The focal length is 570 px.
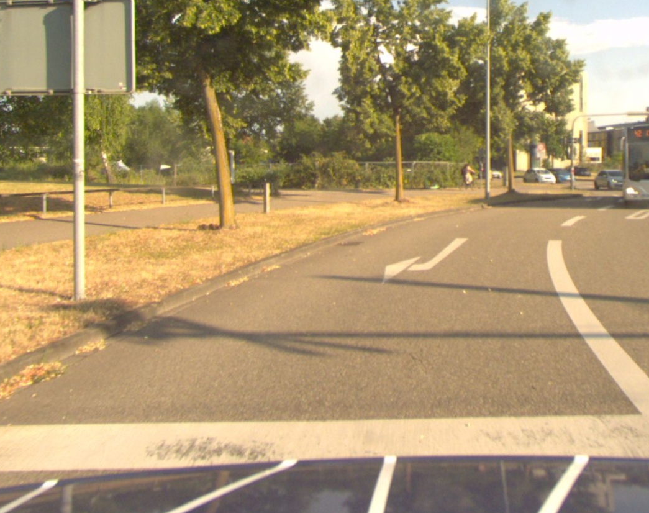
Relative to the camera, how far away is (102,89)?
6.53 meters

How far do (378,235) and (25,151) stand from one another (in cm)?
1091

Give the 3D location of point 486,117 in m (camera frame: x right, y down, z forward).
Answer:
(7.89, -6.64, 25.83)

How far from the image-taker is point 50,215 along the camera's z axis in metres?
17.2

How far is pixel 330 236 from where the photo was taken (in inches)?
478

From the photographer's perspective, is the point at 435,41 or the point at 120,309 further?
the point at 435,41

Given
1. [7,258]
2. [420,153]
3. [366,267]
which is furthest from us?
[420,153]

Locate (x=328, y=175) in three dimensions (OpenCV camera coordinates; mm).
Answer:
(439, -5693, 39294)

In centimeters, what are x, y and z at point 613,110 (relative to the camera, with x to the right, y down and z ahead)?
(2087, -1030, 3738)

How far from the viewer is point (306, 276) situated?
8903mm

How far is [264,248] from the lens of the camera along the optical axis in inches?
435

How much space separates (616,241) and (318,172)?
96.6 ft

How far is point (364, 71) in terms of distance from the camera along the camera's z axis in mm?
18482

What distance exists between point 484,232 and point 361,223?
12.1 feet

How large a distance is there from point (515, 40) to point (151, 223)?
18.8 m

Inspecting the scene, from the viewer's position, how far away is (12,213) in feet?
58.0

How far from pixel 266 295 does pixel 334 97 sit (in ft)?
51.2

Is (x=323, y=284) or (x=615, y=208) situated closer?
(x=323, y=284)

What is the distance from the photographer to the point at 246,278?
8364mm

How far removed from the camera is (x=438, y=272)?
28.1 ft

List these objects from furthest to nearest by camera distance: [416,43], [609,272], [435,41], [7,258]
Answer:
[416,43] → [435,41] → [7,258] → [609,272]

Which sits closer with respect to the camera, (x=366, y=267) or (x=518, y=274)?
(x=518, y=274)

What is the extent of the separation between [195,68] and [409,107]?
34.2ft
